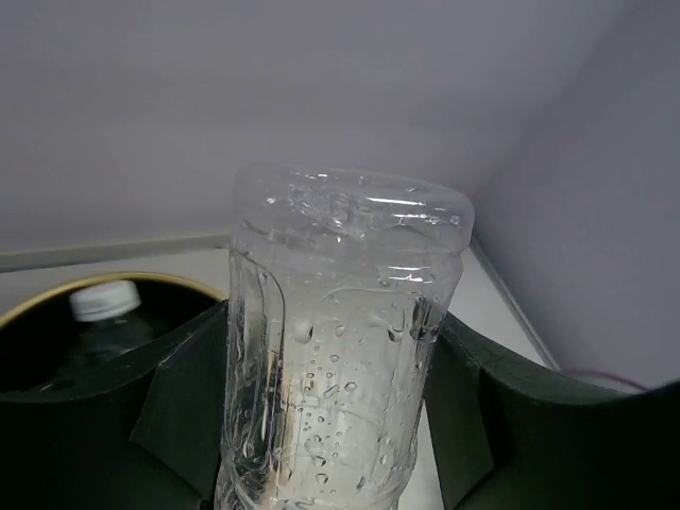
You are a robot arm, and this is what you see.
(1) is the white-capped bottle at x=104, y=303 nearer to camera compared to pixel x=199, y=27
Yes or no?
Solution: yes
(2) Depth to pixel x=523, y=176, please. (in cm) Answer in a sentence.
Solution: Looking through the camera, pixel x=523, y=176 is about 85.1 cm away.
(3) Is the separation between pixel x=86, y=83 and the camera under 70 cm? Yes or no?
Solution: yes
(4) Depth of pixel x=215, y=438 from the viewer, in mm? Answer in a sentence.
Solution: In camera coordinates, pixel x=215, y=438 has a depth of 117 mm.
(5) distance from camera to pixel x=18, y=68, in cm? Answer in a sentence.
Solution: Relative to the camera, pixel x=18, y=68 sits at a depth of 40.2 cm.
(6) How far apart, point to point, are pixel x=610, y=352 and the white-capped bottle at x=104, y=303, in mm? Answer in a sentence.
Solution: The white-capped bottle at x=104, y=303 lies at a distance from pixel x=610, y=352 of about 803 mm.
